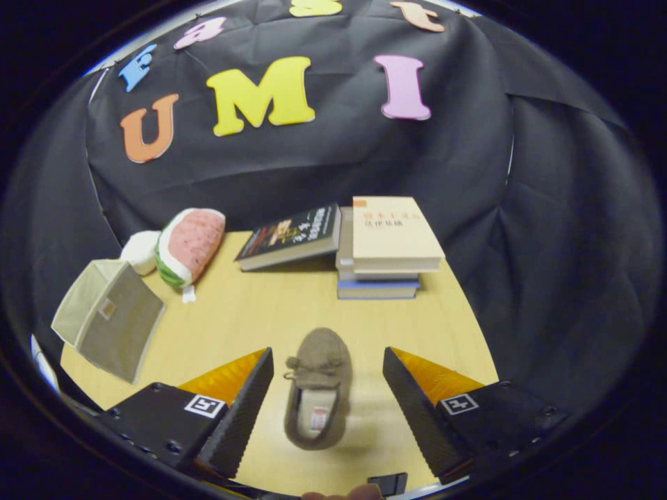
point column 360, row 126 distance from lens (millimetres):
602
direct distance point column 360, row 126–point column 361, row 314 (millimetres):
618
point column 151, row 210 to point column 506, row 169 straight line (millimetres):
1504
